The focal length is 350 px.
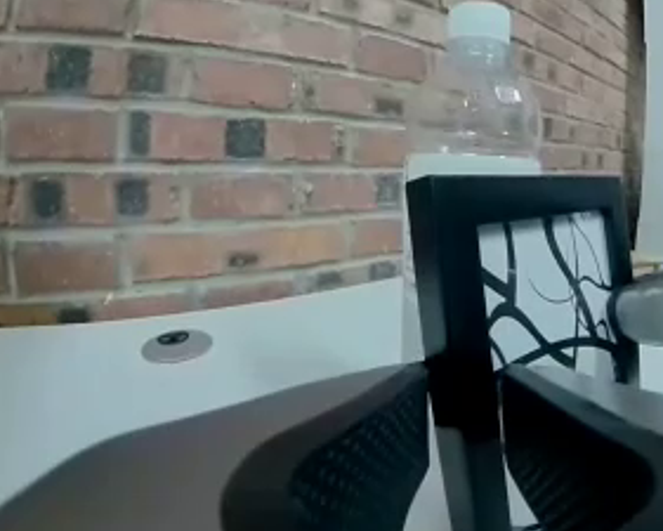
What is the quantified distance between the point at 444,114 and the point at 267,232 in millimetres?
313

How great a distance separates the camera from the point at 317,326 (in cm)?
36.0

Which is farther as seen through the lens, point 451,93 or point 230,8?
point 230,8

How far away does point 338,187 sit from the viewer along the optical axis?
1.438 feet

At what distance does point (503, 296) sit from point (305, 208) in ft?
1.12

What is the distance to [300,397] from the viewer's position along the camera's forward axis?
96mm

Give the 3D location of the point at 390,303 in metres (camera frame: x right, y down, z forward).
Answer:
(0.063, 0.043, 0.404)

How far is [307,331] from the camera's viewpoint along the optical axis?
353 mm

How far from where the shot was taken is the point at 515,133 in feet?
0.41

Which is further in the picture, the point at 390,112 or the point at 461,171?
the point at 390,112

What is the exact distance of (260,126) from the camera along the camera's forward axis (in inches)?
15.17

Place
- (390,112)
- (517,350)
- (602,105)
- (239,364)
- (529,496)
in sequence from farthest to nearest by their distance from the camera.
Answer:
(602,105)
(390,112)
(239,364)
(517,350)
(529,496)

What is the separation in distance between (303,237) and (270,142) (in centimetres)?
11.4

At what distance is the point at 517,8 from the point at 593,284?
2.015ft

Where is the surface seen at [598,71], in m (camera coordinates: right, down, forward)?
(0.613, -0.455, 0.598)

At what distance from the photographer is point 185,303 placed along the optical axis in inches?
16.07

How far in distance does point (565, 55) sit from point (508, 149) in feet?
2.25

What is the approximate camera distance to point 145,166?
0.36 metres

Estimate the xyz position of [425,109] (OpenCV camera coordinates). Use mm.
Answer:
(37, -66, 139)

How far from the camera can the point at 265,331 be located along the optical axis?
356 millimetres

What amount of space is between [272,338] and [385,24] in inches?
15.34

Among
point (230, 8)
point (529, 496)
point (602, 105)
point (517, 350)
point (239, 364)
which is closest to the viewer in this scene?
point (529, 496)

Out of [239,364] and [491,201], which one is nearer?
[491,201]
